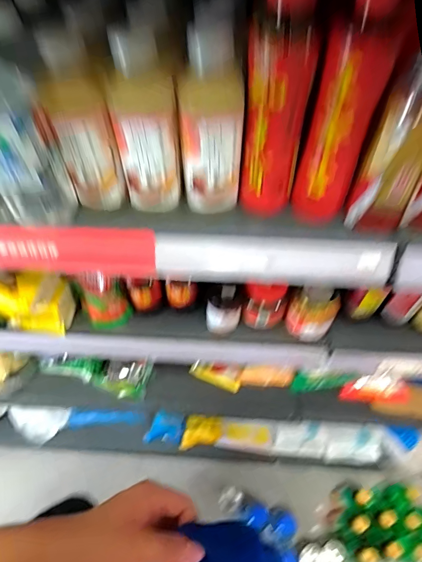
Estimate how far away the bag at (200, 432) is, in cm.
104.6
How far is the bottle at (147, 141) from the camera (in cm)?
39.5
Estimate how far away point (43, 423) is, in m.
0.996
